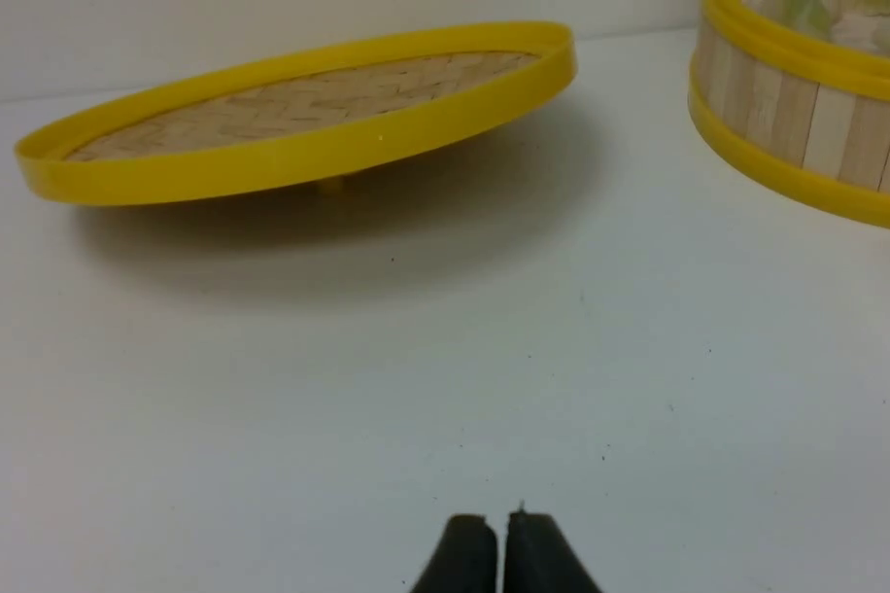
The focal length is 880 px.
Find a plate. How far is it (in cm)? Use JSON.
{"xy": [311, 115], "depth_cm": 48.1}
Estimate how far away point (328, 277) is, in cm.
38.8
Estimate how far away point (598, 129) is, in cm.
48.2
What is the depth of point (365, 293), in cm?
37.8
